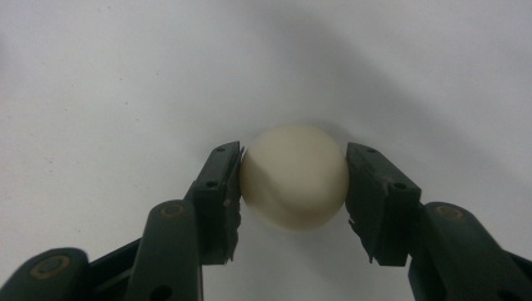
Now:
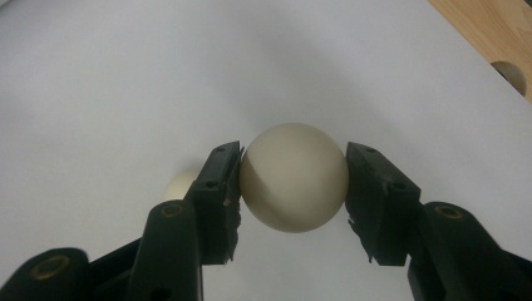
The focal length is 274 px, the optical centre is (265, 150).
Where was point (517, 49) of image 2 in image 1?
out of view
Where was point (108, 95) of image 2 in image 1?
out of view
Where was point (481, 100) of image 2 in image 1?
out of view
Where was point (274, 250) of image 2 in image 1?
[117, 138]
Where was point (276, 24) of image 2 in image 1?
out of view
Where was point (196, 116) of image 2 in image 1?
out of view
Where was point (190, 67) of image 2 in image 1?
out of view
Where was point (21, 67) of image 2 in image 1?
out of view
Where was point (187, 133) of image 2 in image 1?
out of view
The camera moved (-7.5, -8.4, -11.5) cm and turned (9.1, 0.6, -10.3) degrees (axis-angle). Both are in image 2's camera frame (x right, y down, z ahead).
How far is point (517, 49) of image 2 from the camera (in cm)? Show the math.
Match in image 1: out of view, so can't triangulate
Depth by eye ≈ 27.2 cm
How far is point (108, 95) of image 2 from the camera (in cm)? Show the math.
Match in image 1: out of view, so can't triangulate
Depth by eye ≈ 23.7 cm
